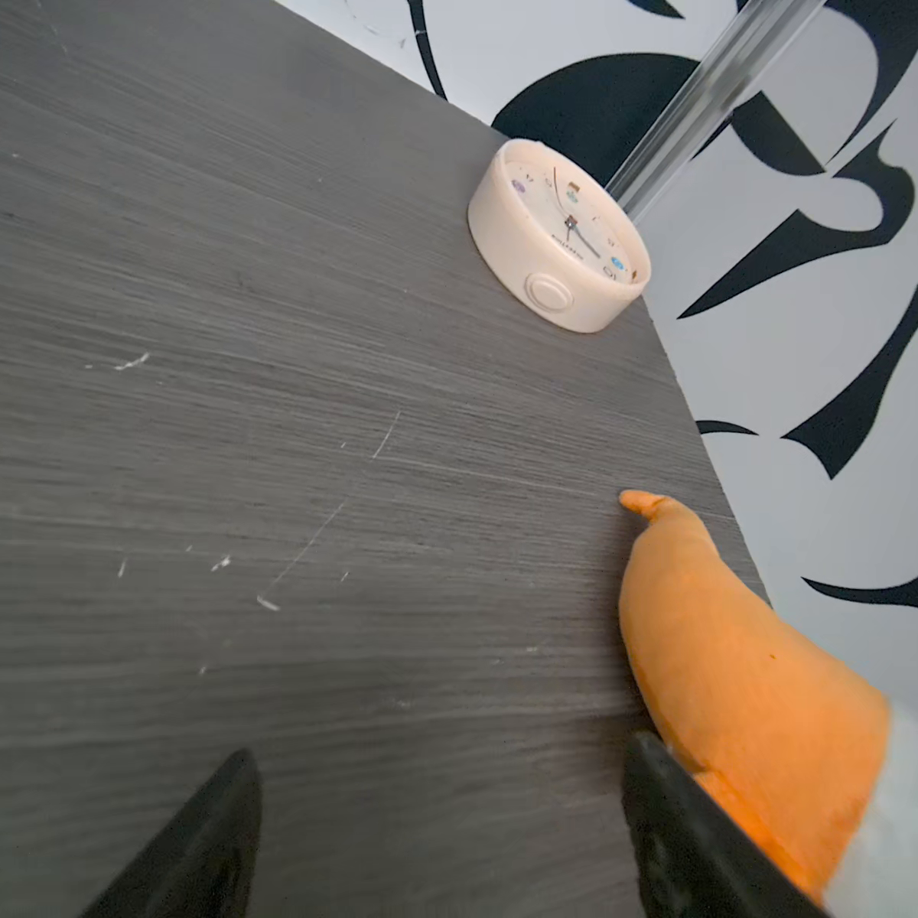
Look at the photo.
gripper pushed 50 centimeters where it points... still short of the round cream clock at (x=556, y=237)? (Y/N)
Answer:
N
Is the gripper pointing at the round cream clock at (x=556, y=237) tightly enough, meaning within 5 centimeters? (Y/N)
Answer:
N
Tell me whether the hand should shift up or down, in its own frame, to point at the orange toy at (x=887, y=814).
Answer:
Down
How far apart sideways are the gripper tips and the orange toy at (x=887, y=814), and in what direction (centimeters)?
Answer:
Right: 11.1 centimeters
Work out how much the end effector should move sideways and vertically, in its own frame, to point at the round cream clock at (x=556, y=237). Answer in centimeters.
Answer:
Right: 5.3 centimeters, then up: 6.2 centimeters
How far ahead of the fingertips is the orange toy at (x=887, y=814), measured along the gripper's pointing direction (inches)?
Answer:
0.8 inches
